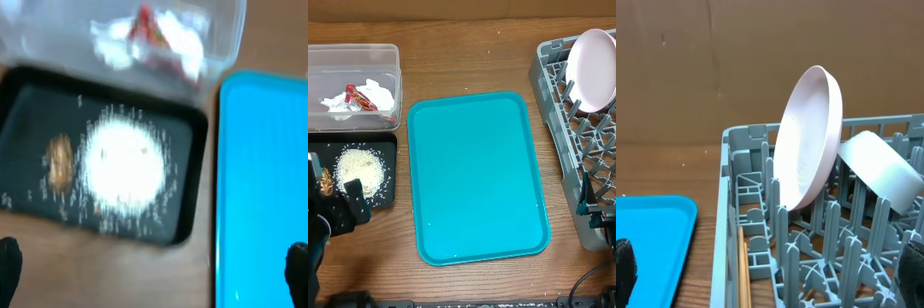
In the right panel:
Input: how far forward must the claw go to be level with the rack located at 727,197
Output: Estimated 15.8 cm.
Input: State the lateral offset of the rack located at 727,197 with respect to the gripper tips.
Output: Best guess: 3.8 cm to the left.
